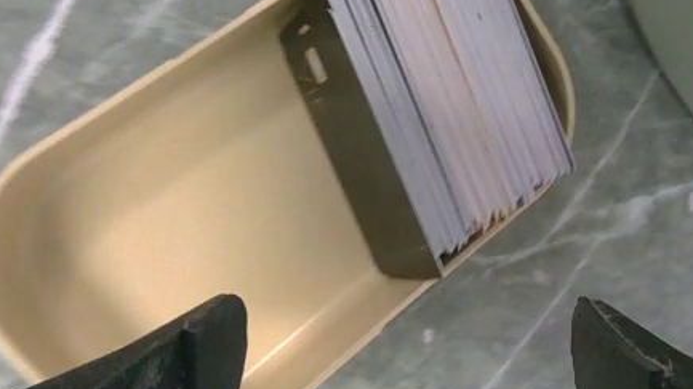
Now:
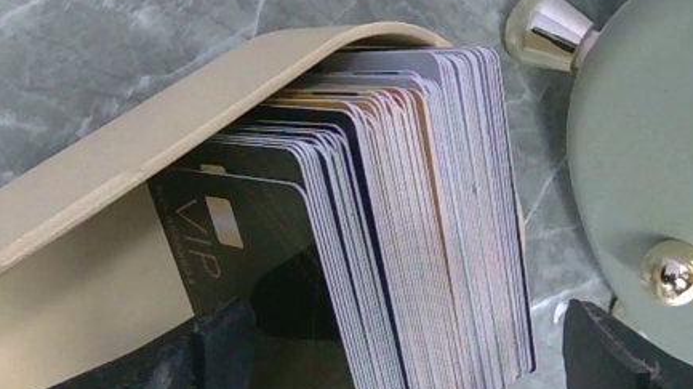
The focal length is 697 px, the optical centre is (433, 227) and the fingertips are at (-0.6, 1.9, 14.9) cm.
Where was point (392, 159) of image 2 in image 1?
out of view
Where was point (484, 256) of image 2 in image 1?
[499, 66]
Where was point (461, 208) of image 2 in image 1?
[469, 29]
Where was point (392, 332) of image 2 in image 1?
[417, 115]
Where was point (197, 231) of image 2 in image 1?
[314, 82]
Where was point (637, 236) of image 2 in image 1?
out of view
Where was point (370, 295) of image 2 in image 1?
[395, 86]
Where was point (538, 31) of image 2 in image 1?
out of view
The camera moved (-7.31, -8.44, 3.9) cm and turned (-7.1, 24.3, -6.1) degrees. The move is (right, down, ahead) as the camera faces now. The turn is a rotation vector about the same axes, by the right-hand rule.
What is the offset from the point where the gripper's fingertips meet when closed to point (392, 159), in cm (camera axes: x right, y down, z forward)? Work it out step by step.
Same point in image 1: out of view, so can't triangulate
Estimated depth ≈ 13.3 cm
Right of the camera = (x − centre x) × depth ÷ focal length = (392 − 433) × 13.3 ÷ 697 = -0.8 cm
Down from the camera = (y − centre y) × depth ÷ focal length = (159 − 227) × 13.3 ÷ 697 = -1.3 cm
From the fingertips = (right, down, depth) − fingertips = (-0.8, -1.3, 13.3) − (-0.6, 1.9, 14.9) = (-0.2, -3.2, -1.6) cm
Would closing now pinch that exact spot? no
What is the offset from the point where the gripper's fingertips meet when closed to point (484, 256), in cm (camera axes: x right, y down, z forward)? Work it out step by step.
Same point in image 1: (499, 66)
Lens distortion: small
With the camera's turn undone = (499, 66) rotated by (7.1, -24.3, 6.1) degrees = (215, -47)
Disparity in y = -47 − 256 = -303 px
Pixels from centre = -47 − 227 = -274 px
Depth = (focal length × move down − pixels from centre × move ahead) ÷ disparity = (697 × (-8.44) − (-274) × 3.9) ÷ (-303) = (-5882.68 − (-1068.6)) ÷ (-303) = -4814.08 ÷ (-303) = 15.9 cm
Right of the camera = (x − centre x) × depth ÷ focal length = (484 − 433) × 15.9 ÷ 697 = 1.2 cm
Down from the camera = (y − centre y) × depth ÷ focal length = (256 − 227) × 15.9 ÷ 697 = 0.7 cm
From the fingertips = (right, down, depth) − fingertips = (1.2, 0.7, 15.9) − (-0.6, 1.9, 14.9) = (1.8, -1.2, 1.0) cm
Would closing now pinch that exact spot? no
